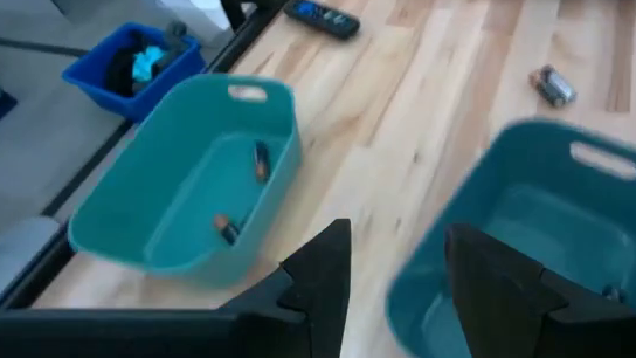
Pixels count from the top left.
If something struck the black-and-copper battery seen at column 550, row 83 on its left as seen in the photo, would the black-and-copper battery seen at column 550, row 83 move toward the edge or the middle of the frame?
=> The edge
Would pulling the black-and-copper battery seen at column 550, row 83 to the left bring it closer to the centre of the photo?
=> Yes
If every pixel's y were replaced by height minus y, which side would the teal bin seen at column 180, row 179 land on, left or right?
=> Left
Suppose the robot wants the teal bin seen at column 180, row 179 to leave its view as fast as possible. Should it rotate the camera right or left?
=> Right
